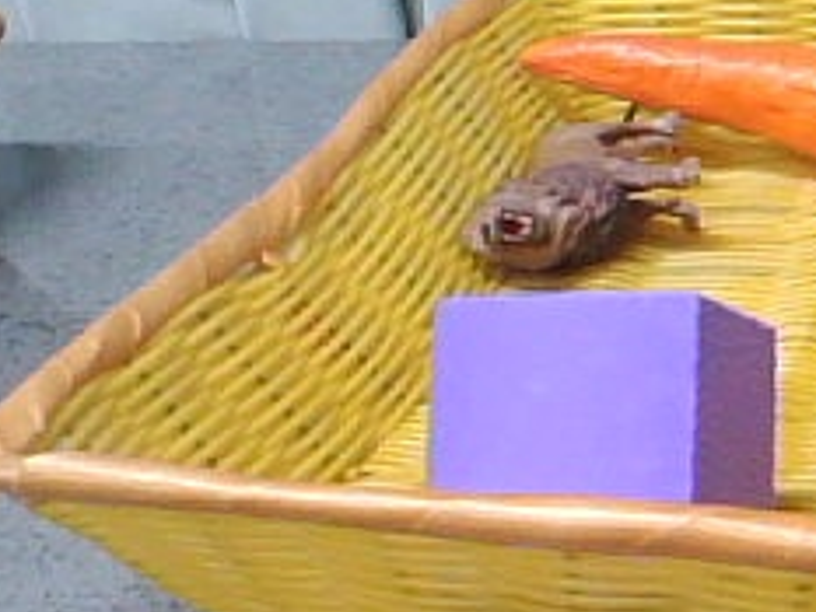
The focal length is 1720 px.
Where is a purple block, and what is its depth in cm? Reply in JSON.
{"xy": [593, 400], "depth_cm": 34.7}
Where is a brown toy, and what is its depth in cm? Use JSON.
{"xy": [572, 197], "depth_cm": 54.9}
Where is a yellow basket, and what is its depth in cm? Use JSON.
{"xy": [716, 564], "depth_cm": 32.6}
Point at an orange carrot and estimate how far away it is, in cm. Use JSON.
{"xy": [716, 96], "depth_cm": 60.4}
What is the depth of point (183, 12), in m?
0.85
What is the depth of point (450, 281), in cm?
54.7
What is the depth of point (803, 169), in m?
0.62
